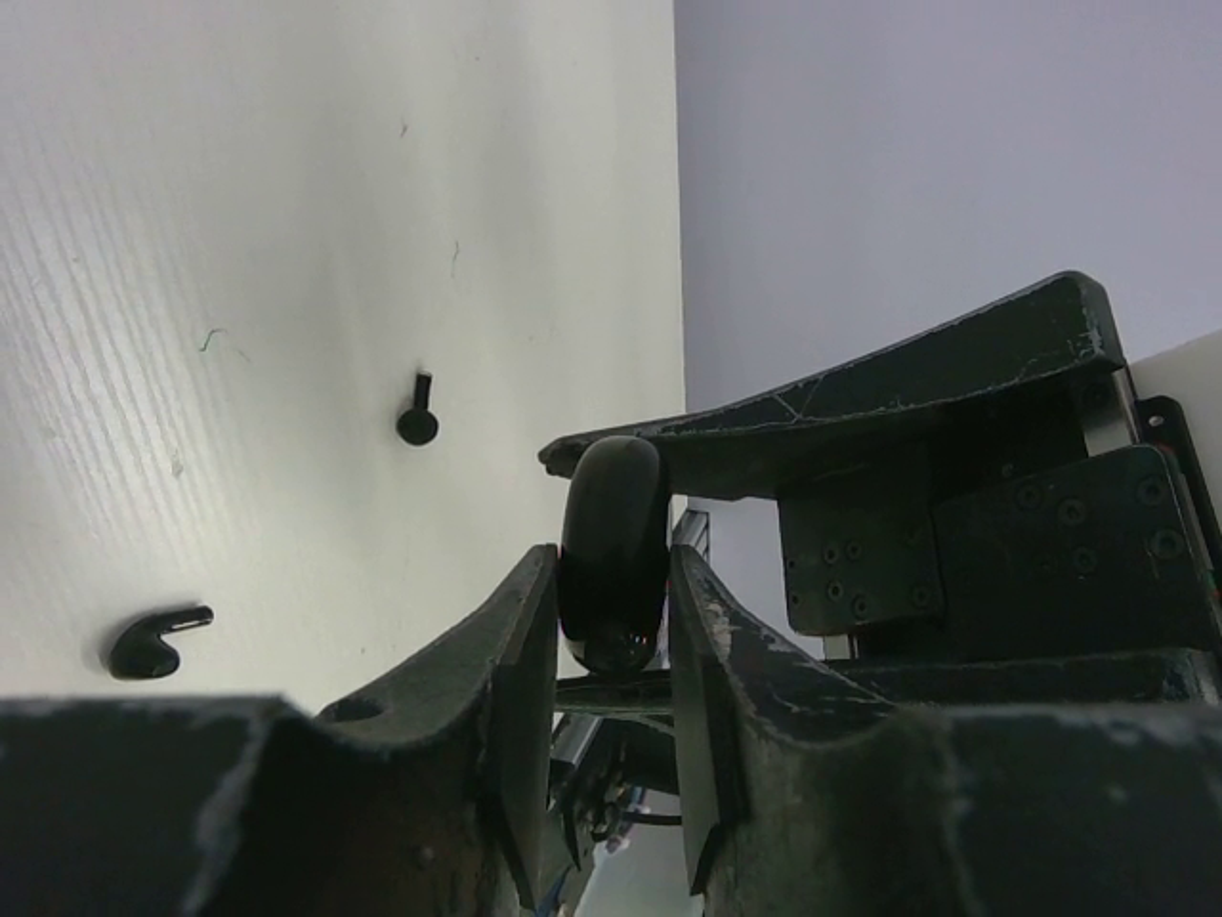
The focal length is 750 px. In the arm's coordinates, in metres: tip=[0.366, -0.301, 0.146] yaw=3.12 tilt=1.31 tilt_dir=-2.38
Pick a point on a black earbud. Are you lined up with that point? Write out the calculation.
Black earbud: pixel (142, 654)
Where the gripper would land, going straight down: (129, 509)
Error right in the image ≈ -0.004 m
Error up in the image ≈ -0.037 m
Image right, in the arm's axes = (cos(yaw), sin(yaw)) = (cos(3.12), sin(3.12)) = (-1.000, 0.022)
Image up, in the arm's axes = (-sin(yaw), cos(yaw)) = (-0.022, -1.000)
Move = error right · image right + error up · image up = -0.004 · (-1.000, 0.022) + (-0.037) · (-0.022, -1.000) = (0.005, 0.037) m
Goal = tip + move = (0.366, -0.301) + (0.005, 0.037) = (0.371, -0.264) m
Distance to move = √(0.005² + 0.037²) = 0.037 m
Lined up (within 0.02 m)? 0.037 ≥ 0.02, so no
